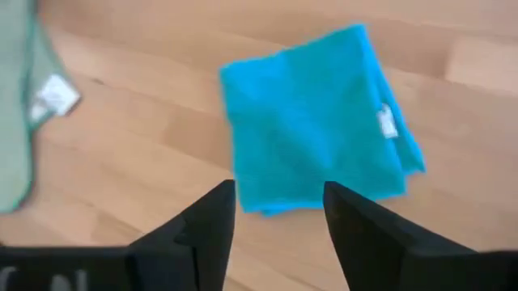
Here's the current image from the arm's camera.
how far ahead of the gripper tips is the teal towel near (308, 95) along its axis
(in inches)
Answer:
Only counting the approach direction, the teal towel is forward of the fingertip plane by 6.2 in.
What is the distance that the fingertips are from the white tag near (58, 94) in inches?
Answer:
The distance separating the white tag near (58, 94) from the fingertips is 14.2 in.
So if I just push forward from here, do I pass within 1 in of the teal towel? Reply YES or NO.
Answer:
NO
